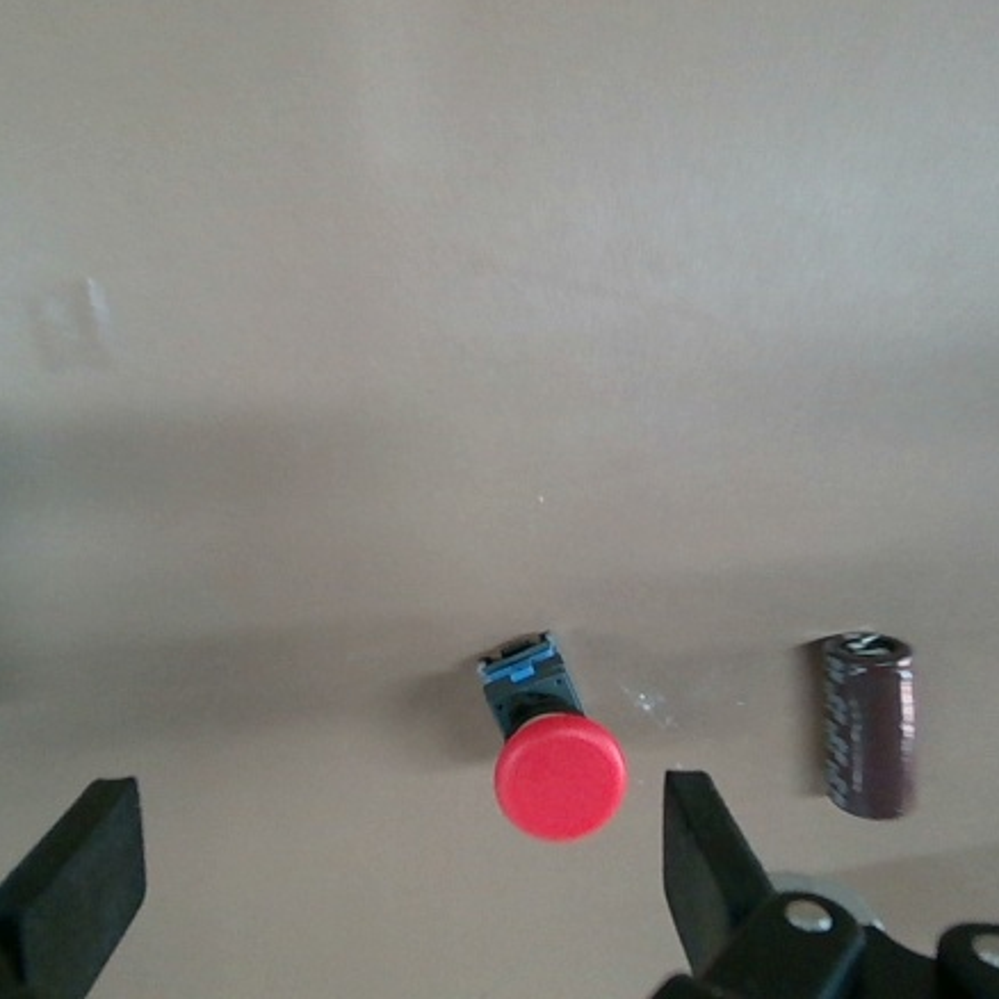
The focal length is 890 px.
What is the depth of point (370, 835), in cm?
33.3
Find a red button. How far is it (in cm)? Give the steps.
Pixel: (559, 769)
Edge pixels: (496, 777), (626, 777)
Span in the image = 626 − 496 = 130 px
True span ≈ 3.8 cm
Distance from the camera = focal length × true span / span in the image = 890 × 3.8 / 130 = 26.0 cm
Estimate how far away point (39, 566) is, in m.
0.312
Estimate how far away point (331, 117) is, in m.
0.296
